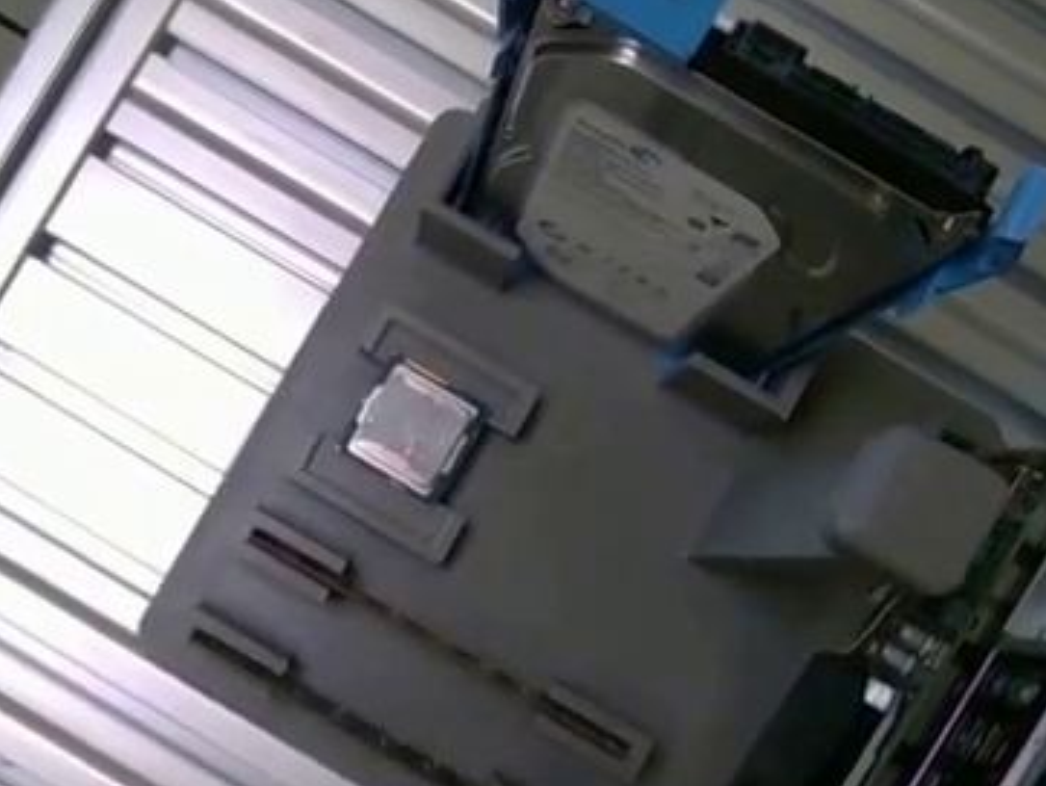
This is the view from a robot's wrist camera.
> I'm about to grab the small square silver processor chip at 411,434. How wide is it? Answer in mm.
35
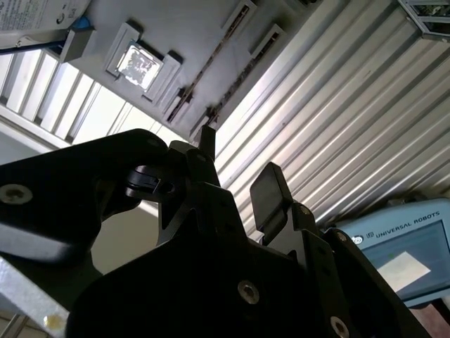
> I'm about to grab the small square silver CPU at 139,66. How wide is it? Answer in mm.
38
